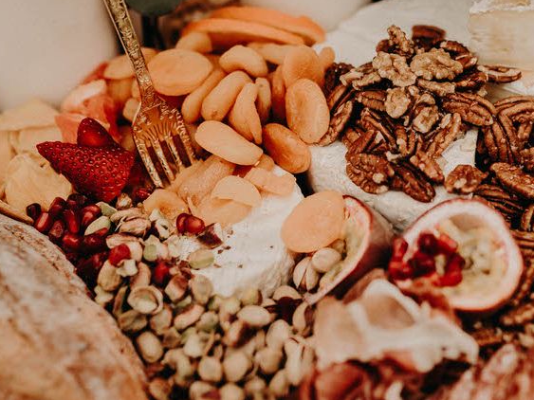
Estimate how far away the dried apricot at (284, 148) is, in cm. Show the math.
Edges: (263, 128), (309, 168)
True span ~ 3.1 cm
Span in pixels = sqrt((309 - 263)**2 + (168 - 128)**2) = 61 px
Focal length ~ 880 px
Distance from the camera = focal length * true span / span in pixels = 880 * 3.1 / 61 = 44.7 cm
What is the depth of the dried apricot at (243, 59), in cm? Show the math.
Edges: (219, 60), (268, 69)
True span ~ 2.7 cm
Span in pixels = sqrt((268 - 219)**2 + (69 - 60)**2) = 50 px
Distance from the camera = focal length * true span / span in pixels = 880 * 2.7 / 50 = 47.5 cm
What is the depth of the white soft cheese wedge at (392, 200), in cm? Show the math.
Edges: (308, 176), (474, 162)
True span ~ 8.2 cm
Span in pixels = sqrt((474 - 308)**2 + (176 - 162)**2) = 167 px
Distance from the camera = focal length * true span / span in pixels = 880 * 8.2 / 167 = 43.2 cm
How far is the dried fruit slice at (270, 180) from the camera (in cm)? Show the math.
Edges: (245, 176), (294, 187)
True span ~ 2.5 cm
Span in pixels = sqrt((294 - 245)**2 + (187 - 176)**2) = 50 px
Distance from the camera = focal length * true span / span in pixels = 880 * 2.5 / 50 = 44.0 cm
